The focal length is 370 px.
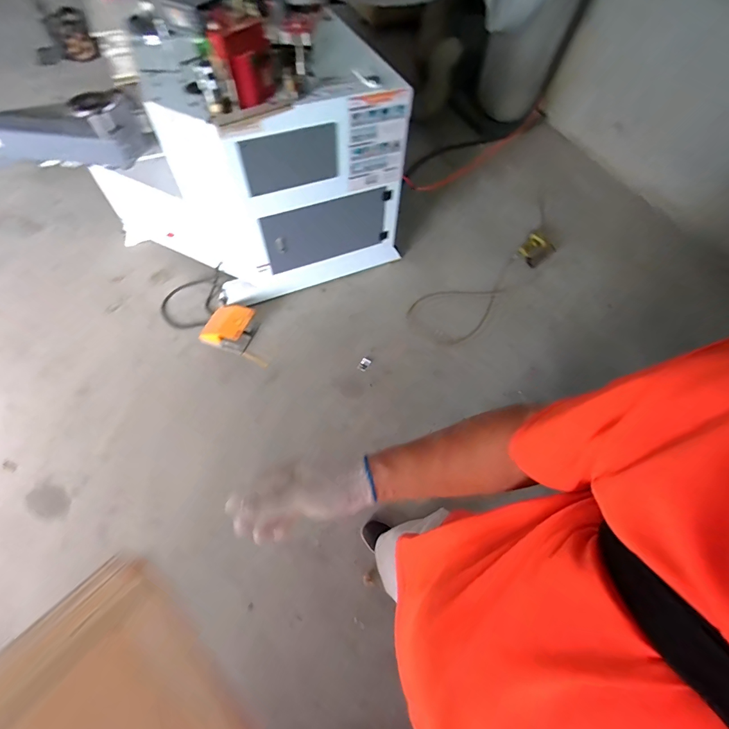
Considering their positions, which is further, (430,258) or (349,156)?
(430,258)

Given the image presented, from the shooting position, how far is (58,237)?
2173 mm

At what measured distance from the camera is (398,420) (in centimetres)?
161.3

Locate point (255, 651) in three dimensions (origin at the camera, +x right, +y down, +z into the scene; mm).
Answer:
(-346, 914, 1174)

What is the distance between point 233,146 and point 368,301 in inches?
35.67

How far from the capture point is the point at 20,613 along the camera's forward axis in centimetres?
120.6

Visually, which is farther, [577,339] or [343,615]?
[577,339]

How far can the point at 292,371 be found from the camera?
1680 millimetres

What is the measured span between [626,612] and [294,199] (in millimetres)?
1595

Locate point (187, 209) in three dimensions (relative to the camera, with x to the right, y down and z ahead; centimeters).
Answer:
(-77.4, -67.9, 161.7)

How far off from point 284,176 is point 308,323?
0.635 metres

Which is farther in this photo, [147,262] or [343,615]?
[147,262]

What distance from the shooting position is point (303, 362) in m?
1.689

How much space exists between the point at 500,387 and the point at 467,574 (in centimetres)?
143.3

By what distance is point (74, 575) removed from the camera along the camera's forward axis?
1.265m

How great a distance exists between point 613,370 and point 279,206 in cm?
171.5

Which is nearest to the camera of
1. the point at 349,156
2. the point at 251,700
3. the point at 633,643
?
the point at 633,643

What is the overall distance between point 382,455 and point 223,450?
1203mm

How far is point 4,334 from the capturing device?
1.684 m

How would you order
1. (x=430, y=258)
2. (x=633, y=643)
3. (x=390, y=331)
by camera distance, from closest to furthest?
(x=633, y=643) → (x=390, y=331) → (x=430, y=258)

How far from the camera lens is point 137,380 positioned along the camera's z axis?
5.528 feet

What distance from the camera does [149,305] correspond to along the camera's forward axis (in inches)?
76.92

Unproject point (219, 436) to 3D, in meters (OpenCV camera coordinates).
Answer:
(-0.578, 0.288, 1.473)
